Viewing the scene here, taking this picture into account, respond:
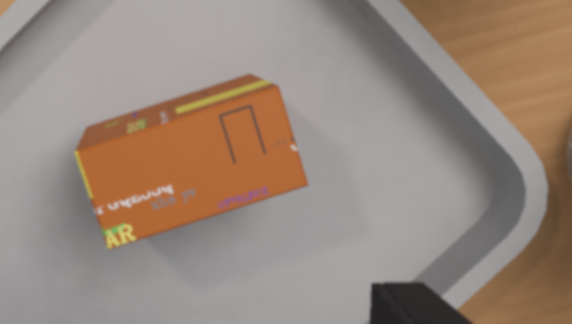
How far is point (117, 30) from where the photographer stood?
271mm

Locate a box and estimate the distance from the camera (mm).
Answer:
(189, 159), 226 mm

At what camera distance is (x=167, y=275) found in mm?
291

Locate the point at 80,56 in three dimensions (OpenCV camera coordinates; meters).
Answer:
(-0.075, -0.038, 0.270)

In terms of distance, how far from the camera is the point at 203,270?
29.4 centimetres

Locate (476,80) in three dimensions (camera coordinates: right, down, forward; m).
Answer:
(0.071, -0.031, 0.304)

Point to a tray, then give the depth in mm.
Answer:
(213,296), 296 mm

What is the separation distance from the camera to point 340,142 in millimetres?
295

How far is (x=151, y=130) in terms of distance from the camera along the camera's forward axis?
22.2cm

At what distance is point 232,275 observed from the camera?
0.296 meters

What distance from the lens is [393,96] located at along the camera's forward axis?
11.64 inches

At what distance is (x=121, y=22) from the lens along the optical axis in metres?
0.271
